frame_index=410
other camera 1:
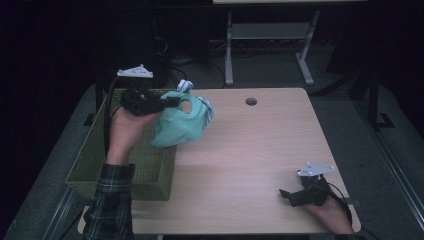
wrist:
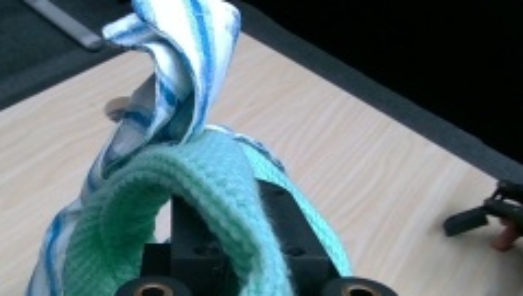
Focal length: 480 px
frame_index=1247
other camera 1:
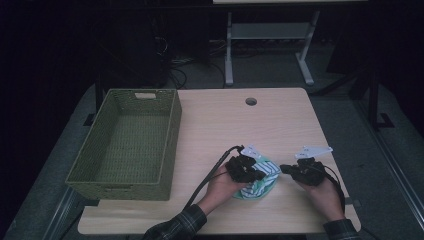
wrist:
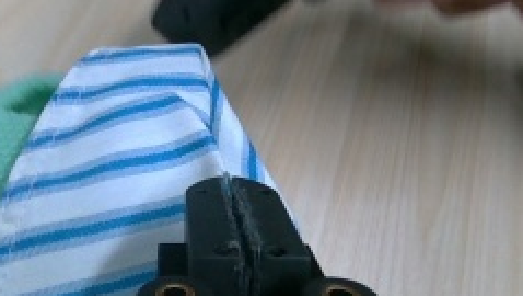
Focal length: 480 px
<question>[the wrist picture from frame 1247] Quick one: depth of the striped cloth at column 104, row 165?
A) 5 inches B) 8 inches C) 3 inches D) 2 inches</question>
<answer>A</answer>
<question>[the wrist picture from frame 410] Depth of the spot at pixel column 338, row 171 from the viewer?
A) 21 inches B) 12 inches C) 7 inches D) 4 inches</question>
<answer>A</answer>
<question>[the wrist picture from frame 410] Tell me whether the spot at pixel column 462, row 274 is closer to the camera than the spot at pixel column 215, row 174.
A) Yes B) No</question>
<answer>B</answer>
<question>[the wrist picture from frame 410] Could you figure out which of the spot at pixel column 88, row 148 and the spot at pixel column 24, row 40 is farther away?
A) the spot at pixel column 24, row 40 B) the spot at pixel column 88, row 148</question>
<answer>A</answer>
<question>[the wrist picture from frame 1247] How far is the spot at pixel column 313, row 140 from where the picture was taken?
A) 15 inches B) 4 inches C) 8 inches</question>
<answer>C</answer>
